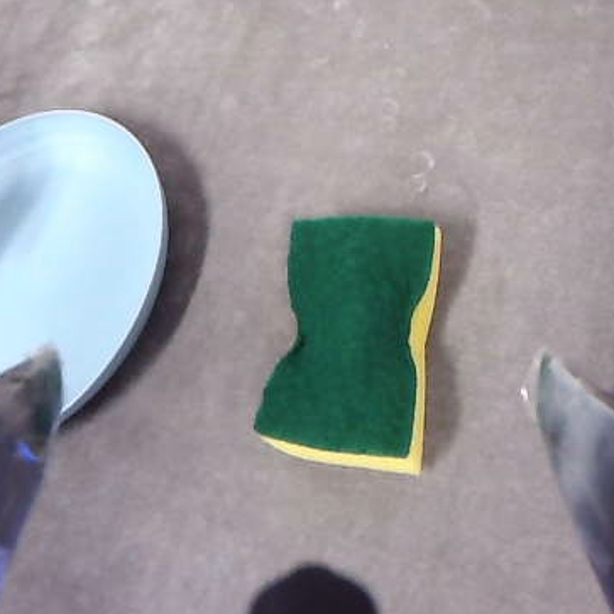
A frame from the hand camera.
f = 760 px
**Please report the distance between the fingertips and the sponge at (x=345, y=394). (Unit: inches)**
6.9in

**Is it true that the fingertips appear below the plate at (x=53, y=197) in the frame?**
yes

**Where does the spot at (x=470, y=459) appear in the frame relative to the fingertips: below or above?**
below

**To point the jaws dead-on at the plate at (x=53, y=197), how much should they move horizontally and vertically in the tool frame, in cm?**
left 14.7cm / down 7.7cm

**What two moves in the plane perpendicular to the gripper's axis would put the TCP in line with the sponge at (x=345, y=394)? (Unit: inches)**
right 0.7in / down 3.9in

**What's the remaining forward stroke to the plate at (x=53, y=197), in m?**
0.316m

